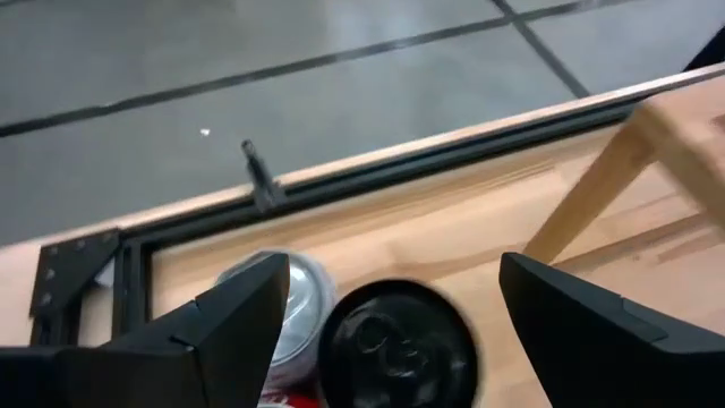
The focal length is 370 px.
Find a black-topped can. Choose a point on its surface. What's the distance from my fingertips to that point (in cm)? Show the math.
Where the fingertips would meet: at (398, 271), depth: about 11.0 cm
Black-topped can: at (394, 347), depth: about 13.4 cm
Ahead = object depth - fingertip depth = 13.4 - 11.0 = 2.4 cm
Right of the fingertips: about 0.1 cm
Down from the fingertips: about 3.2 cm
Distance = sqrt(ahead^2 + right^2 + down^2) = sqrt(2.4^2 + 0.1^2 + 3.2^2) = 4.0 cm
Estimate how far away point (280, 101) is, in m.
1.604
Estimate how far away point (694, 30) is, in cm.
178.8
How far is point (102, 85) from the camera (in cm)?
168.2
